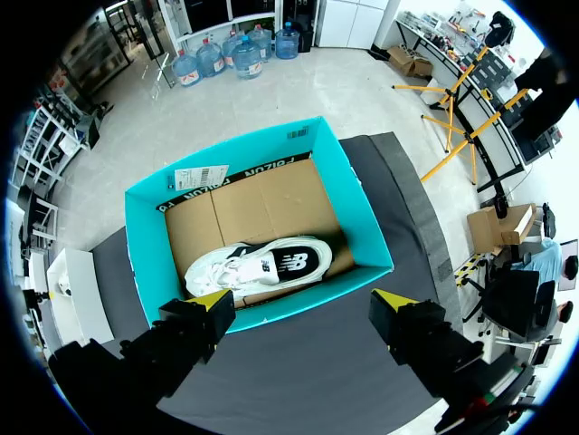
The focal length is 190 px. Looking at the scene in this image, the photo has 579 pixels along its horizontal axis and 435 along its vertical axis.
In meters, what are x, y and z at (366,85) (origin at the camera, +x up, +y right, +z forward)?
(1.478, 0.685, 1.573)

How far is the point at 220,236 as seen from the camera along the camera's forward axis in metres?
0.390

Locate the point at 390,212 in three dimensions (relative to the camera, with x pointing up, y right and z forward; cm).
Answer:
(2.6, 21.8, 44.1)

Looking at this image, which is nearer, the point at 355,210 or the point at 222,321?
the point at 222,321

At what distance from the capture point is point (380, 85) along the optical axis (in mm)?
1598

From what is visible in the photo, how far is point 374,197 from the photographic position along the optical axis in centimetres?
44.5

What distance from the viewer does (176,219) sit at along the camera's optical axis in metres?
0.383

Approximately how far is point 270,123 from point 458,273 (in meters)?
2.053

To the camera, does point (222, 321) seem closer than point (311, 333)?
Yes

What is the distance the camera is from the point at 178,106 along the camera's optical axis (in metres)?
1.360

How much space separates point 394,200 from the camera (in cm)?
44.9

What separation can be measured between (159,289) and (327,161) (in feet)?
1.361

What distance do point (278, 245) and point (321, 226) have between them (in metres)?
0.123

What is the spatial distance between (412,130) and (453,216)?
899 mm

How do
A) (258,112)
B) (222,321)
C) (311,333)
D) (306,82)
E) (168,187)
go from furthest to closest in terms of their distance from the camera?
(306,82)
(258,112)
(311,333)
(168,187)
(222,321)

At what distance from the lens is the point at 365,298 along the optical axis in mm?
390

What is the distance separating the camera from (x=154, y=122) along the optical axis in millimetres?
1303

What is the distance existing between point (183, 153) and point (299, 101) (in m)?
1.100

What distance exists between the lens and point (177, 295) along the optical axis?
0.324 m

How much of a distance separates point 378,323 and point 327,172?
0.326 metres

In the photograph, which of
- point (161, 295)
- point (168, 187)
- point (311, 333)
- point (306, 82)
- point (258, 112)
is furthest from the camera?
point (306, 82)

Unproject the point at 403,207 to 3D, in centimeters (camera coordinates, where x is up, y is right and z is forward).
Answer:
(4.2, 26.3, 44.7)

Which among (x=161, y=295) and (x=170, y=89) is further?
(x=170, y=89)
